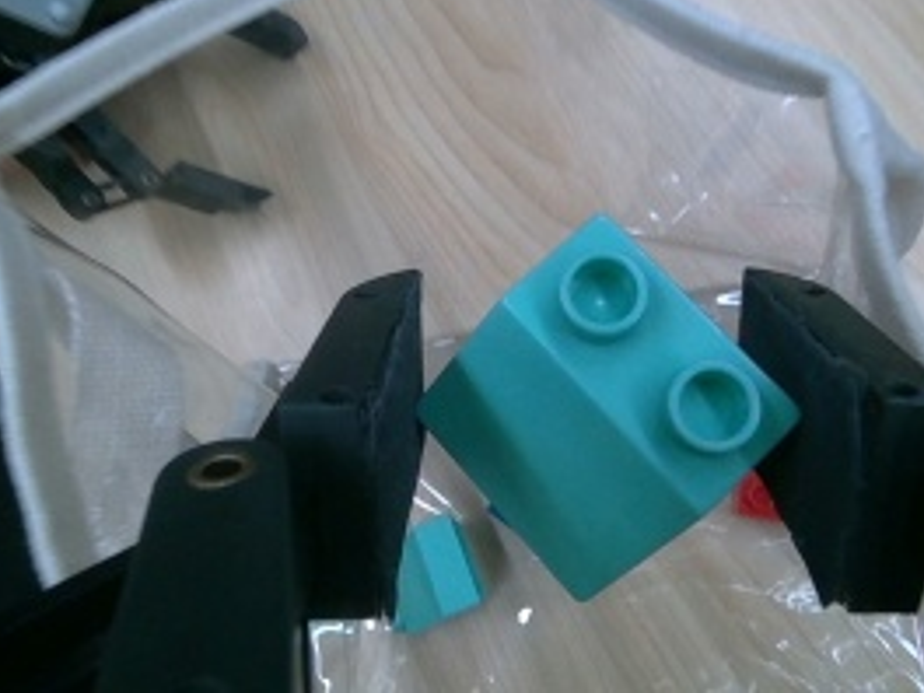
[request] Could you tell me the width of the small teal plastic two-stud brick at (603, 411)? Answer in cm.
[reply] 3.2
